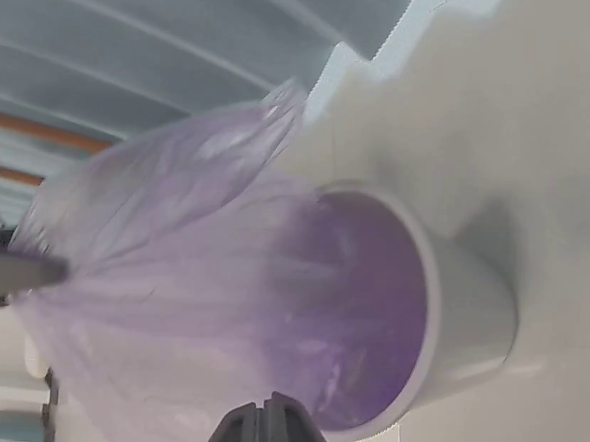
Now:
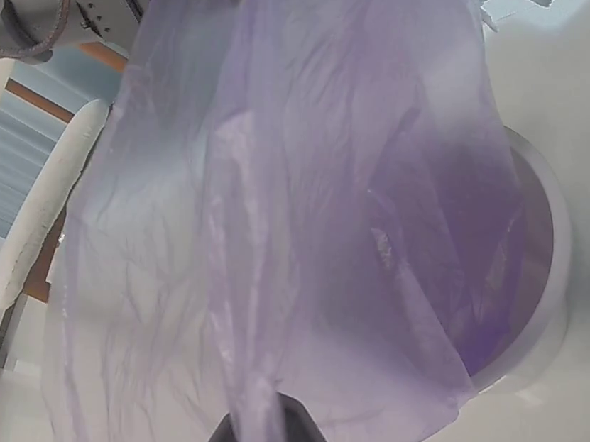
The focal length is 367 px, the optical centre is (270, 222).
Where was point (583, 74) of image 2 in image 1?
[517, 61]
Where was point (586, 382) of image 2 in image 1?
[538, 374]
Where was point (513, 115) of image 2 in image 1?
[454, 115]
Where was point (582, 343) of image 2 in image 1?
[531, 338]
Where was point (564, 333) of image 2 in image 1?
[513, 331]
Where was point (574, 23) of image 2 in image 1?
[504, 3]
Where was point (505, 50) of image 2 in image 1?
[440, 43]
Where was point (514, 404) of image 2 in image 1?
[476, 397]
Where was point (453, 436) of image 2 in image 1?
[429, 428]
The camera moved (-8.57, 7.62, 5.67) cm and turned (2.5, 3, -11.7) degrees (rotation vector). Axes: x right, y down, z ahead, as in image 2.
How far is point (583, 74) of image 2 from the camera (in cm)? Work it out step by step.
Match in image 1: (517, 61)
Lens distortion: too large to triangulate
Depth ≈ 40.1 cm
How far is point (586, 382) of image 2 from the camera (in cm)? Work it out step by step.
Match in image 1: (538, 374)
Lens distortion: too large to triangulate
Depth ≈ 28.4 cm
